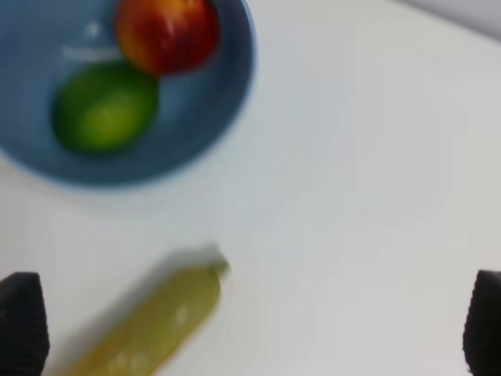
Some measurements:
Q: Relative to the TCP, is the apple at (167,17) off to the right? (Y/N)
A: N
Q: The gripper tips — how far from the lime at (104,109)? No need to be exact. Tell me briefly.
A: 302 mm in a straight line.
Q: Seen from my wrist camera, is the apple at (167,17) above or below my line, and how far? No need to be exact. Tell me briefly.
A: A correction of 33 mm up.
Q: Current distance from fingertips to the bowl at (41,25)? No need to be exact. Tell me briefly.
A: The bowl at (41,25) is 360 mm away.
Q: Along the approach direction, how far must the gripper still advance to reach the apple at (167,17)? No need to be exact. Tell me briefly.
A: 297 mm forward.
